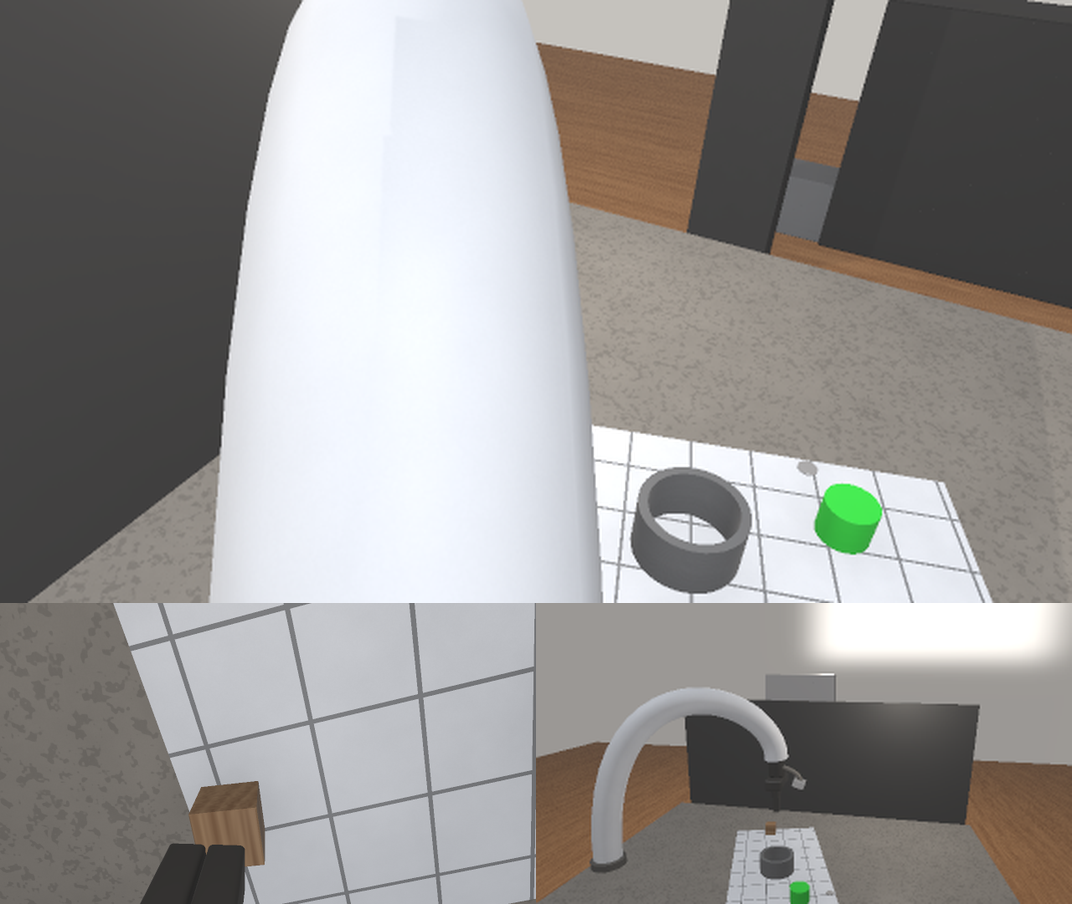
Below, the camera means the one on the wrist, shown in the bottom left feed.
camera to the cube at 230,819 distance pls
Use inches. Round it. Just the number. 6
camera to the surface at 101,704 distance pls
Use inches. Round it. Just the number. 7
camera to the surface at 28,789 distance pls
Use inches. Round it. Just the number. 8
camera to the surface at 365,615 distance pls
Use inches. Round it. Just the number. 6
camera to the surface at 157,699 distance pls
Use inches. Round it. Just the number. 7
